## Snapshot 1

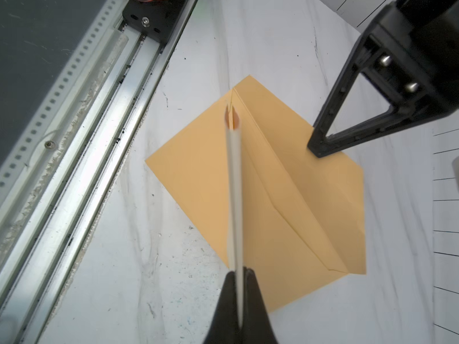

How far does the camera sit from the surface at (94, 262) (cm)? roughly 24.6 centimetres
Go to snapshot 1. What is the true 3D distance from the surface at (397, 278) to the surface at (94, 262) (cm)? roughly 56.2 centimetres
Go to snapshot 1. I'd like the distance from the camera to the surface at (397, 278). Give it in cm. roughly 39.7 centimetres
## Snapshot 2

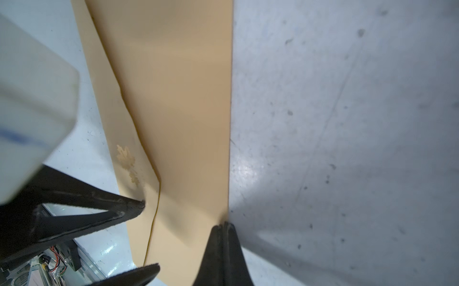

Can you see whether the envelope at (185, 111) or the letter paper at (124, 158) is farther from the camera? the letter paper
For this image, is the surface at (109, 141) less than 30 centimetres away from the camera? yes
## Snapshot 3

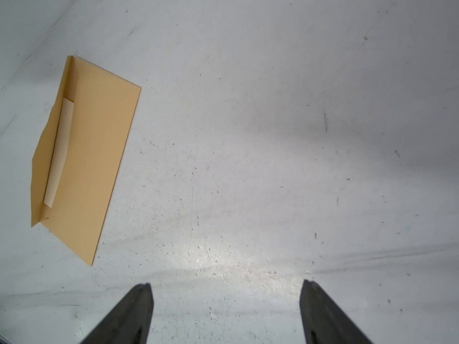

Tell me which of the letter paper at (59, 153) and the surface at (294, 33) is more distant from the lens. the letter paper at (59, 153)
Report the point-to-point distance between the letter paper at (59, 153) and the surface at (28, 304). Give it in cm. roughly 22.6 centimetres
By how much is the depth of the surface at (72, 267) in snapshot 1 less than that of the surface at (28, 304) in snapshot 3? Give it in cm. 7.8 centimetres
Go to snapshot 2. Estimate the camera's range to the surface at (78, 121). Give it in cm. roughly 15.0 centimetres
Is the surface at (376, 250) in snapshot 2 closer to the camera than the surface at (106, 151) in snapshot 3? yes
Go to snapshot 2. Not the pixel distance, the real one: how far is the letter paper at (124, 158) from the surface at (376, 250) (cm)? roughly 15.7 centimetres
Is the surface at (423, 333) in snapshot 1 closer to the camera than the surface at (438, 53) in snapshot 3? no
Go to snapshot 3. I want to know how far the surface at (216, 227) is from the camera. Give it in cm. roughly 21.0 centimetres
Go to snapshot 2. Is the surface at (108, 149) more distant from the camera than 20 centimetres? no
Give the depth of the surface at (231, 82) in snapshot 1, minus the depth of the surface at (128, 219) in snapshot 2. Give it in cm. 22.0 centimetres
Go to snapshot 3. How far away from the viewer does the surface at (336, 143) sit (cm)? roughly 17.0 centimetres
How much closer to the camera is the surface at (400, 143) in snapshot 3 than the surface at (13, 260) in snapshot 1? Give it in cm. 6.8 centimetres
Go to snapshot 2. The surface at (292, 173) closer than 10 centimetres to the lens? yes
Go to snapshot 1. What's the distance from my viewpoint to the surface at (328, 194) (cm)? roughly 16.1 centimetres
